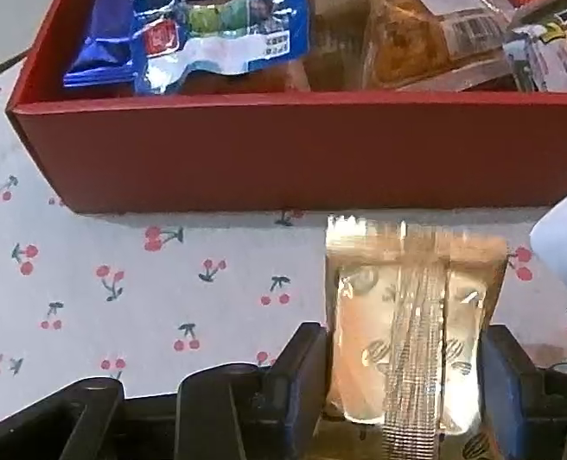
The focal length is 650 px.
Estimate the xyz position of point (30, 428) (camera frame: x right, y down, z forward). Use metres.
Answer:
(-0.038, 0.029, 0.088)

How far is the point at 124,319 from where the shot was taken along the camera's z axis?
0.258 meters

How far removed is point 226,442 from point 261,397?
2.5 centimetres

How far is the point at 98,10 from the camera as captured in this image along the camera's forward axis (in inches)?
9.72

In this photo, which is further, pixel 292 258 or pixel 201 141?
pixel 292 258

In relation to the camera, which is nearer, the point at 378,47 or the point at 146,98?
the point at 146,98

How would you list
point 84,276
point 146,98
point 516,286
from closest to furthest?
point 146,98 → point 516,286 → point 84,276

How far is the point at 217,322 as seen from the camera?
253mm

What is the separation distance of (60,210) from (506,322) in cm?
20.2

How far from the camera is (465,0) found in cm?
26.6

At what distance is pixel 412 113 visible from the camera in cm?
21.6

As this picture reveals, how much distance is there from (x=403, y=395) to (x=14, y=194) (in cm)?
22.9

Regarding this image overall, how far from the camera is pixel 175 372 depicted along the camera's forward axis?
0.244 metres

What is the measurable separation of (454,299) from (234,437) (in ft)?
0.272

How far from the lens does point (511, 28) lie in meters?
0.243

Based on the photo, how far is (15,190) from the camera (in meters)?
0.299

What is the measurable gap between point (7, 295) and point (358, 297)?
0.600ft

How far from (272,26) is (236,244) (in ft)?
0.303

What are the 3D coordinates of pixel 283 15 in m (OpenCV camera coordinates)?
(-0.001, -0.077, 0.226)

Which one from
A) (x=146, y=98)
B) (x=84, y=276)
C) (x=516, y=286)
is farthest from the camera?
(x=84, y=276)

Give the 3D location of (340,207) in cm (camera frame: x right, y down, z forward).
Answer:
(2.4, -0.9, 27.2)

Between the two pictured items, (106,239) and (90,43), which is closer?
(90,43)

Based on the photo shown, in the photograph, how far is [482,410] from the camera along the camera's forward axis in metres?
0.136
